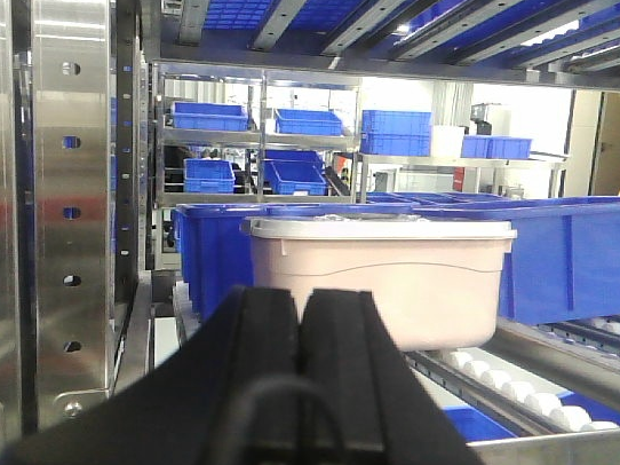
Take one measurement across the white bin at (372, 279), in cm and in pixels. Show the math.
Real span ~ 29.5 cm
Edge pixels: (253, 271), (500, 289)
Span in the image = sqrt((500 - 253)**2 + (289 - 271)**2) = 248 px
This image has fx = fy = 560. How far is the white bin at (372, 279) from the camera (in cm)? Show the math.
Distance from the camera = focal length * real span / span in the image = 560 * 29.5 / 248 = 66.6 cm
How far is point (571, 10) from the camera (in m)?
0.864
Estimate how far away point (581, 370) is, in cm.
57.5
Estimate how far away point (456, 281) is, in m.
0.644
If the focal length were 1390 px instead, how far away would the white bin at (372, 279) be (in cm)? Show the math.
Distance from the camera = focal length * real span / span in the image = 1390 * 29.5 / 248 = 165.3 cm
